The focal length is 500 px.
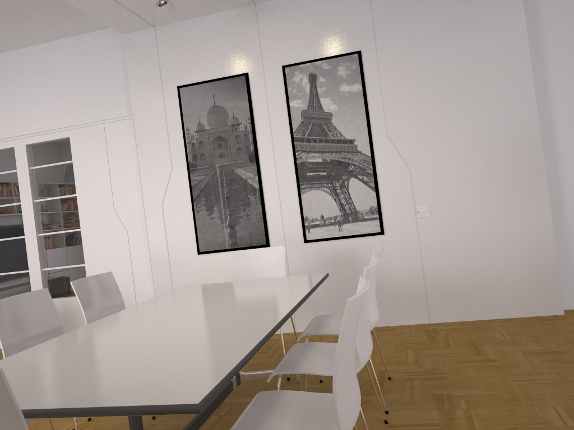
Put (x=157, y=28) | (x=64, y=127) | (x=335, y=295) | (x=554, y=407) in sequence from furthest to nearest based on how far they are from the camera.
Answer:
(x=64, y=127)
(x=157, y=28)
(x=335, y=295)
(x=554, y=407)

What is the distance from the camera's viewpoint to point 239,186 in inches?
199

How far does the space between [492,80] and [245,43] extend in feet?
7.85

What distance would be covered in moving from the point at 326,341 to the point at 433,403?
1682mm

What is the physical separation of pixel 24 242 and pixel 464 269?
4.96m

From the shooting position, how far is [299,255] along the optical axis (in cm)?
495

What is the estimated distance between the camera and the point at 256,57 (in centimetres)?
501

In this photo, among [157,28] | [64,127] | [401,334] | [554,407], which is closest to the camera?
[554,407]

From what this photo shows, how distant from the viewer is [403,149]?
15.4ft

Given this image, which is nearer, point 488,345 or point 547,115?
point 488,345

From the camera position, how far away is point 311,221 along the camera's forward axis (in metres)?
4.89

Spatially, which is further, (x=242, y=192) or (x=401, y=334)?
(x=242, y=192)

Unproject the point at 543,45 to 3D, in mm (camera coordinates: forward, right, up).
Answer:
(4551, 2348, 1457)

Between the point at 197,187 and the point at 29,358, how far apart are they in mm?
3112

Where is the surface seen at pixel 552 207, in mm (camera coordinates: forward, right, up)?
(4559, 2435, -26)

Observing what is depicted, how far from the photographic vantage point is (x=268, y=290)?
3.21 meters

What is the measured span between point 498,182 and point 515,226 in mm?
422

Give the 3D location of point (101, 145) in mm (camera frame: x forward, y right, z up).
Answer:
(5617, -2094, 665)

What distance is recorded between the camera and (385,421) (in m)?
2.71

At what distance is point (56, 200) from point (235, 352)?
4724mm

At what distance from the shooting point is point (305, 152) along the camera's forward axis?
489 centimetres

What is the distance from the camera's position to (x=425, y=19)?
4627 millimetres
